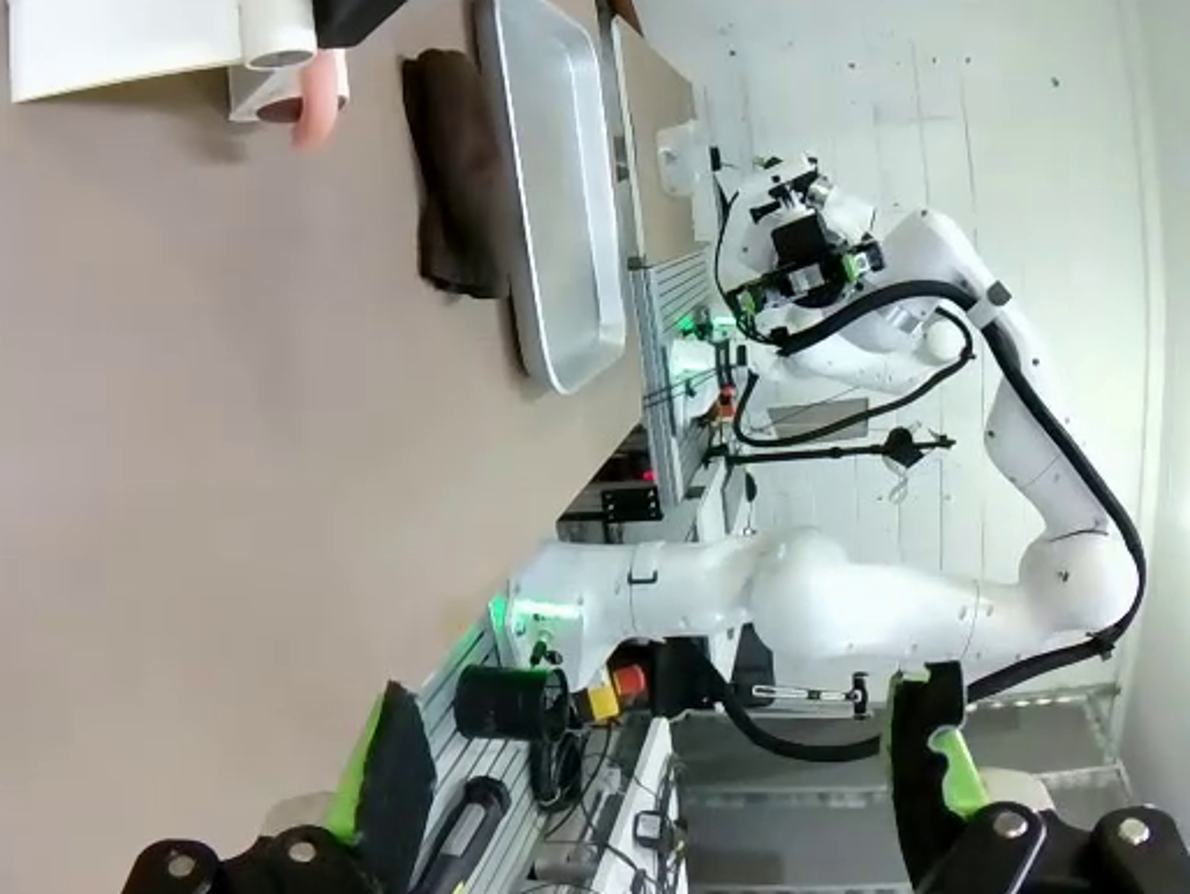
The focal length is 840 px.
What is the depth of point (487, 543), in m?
0.603
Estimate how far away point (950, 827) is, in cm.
9.5
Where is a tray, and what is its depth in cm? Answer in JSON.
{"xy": [538, 56], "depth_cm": 75.3}
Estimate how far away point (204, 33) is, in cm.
24.9
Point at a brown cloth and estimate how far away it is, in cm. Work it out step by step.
Pixel: (466, 218)
Edges: (425, 178), (506, 170)
Size in the image = sqrt((506 - 425)**2 + (178 - 170)**2) = 81 px
True size ~ 5.4 cm
Distance from the camera = focal length * true size / size in the image = 840 * 5.4 / 81 = 56.0 cm
